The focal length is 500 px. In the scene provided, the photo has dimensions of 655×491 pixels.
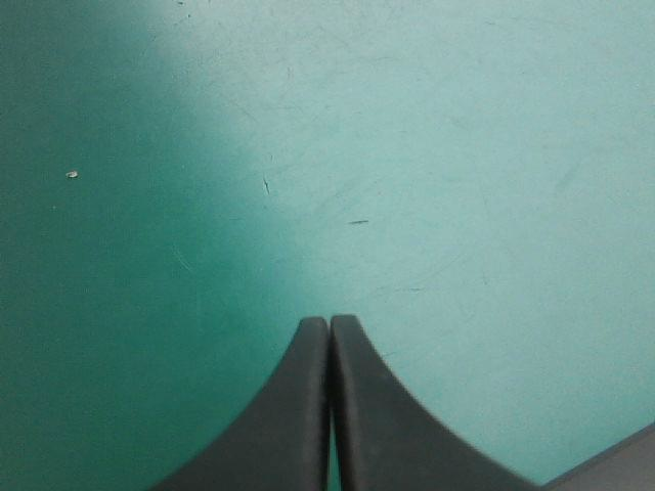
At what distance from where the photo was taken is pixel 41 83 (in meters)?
0.283

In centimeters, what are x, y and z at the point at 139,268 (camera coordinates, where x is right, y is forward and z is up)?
(-8.6, 23.6, -2.3)

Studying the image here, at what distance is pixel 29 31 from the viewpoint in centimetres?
29.8

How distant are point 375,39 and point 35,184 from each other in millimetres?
191

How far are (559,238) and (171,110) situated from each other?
0.199 meters

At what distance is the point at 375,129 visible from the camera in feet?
0.824

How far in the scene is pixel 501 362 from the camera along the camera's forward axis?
20.5 cm

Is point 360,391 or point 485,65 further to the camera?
point 485,65

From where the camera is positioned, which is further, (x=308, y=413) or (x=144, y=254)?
(x=144, y=254)

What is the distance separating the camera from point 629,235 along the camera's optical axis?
0.716ft

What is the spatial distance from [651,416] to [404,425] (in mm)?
169

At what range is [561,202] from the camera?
8.94 inches

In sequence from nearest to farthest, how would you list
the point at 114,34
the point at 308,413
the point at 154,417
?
the point at 308,413 < the point at 154,417 < the point at 114,34

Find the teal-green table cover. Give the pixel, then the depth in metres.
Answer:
(461, 153), 0.241 metres

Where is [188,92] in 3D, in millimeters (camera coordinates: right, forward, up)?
(-72, 271, 68)

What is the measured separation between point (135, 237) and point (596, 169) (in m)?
0.215

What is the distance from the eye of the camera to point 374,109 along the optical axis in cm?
25.5

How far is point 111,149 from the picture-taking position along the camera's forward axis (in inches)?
10.33
